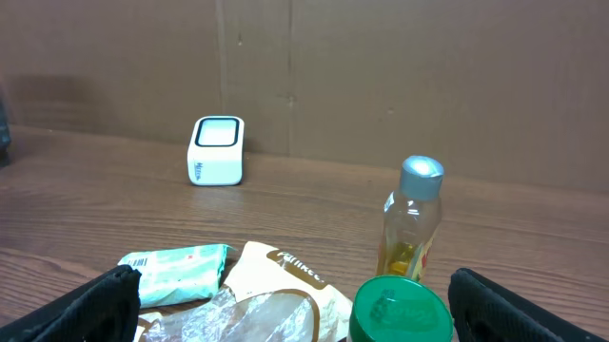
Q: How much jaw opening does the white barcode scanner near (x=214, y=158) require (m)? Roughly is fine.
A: Probably around 0.09 meters.
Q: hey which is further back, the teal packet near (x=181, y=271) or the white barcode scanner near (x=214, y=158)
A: The white barcode scanner is the farther one.
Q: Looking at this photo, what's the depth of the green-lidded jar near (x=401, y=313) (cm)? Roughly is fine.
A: Looks like 21 centimeters.
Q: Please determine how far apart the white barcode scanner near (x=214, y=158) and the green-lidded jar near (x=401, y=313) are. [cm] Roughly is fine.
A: About 38 centimeters.
